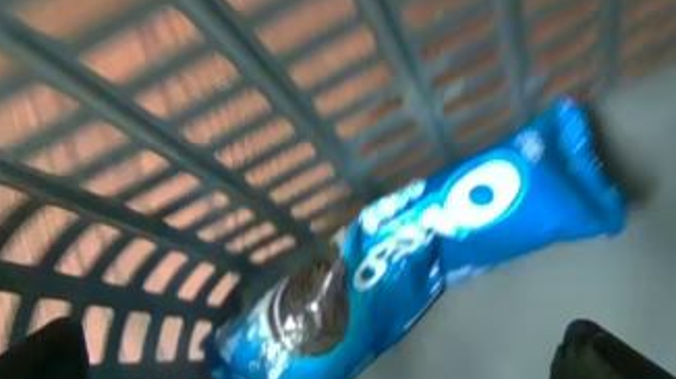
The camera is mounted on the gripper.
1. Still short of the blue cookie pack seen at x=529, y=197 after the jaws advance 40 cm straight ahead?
No
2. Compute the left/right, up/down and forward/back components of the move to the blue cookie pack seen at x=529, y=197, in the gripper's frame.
8.3 cm right, then 7.1 cm down, then 15.1 cm forward
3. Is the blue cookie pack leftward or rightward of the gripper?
right
